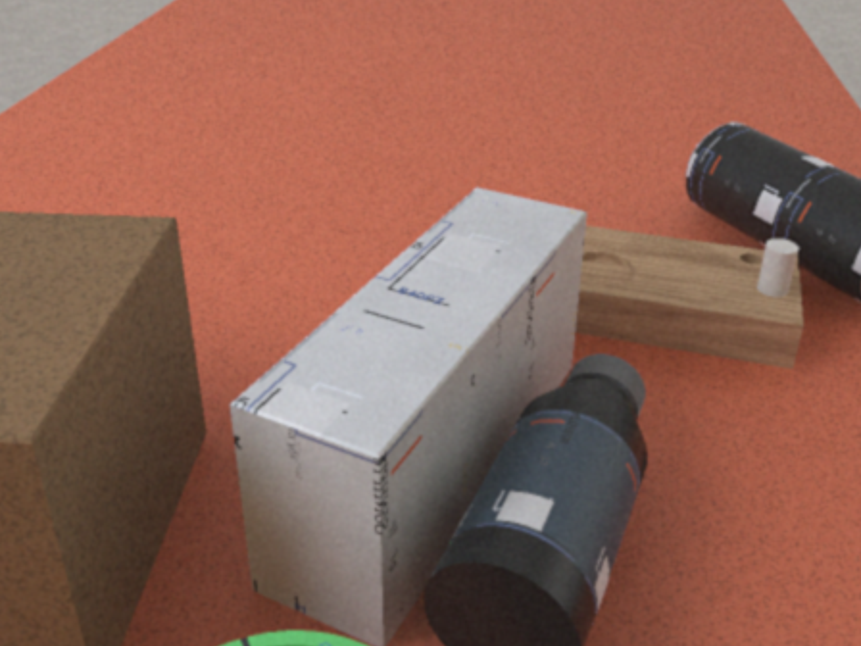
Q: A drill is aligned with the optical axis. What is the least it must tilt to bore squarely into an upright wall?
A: around 33 degrees
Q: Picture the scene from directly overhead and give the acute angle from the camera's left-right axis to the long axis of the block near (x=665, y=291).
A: around 17 degrees
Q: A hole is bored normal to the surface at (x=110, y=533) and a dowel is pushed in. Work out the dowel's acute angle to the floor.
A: around 0 degrees
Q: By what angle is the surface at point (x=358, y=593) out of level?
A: around 90 degrees
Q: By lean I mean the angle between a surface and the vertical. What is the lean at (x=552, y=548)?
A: around 66 degrees
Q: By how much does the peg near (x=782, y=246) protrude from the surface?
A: around 2 centimeters
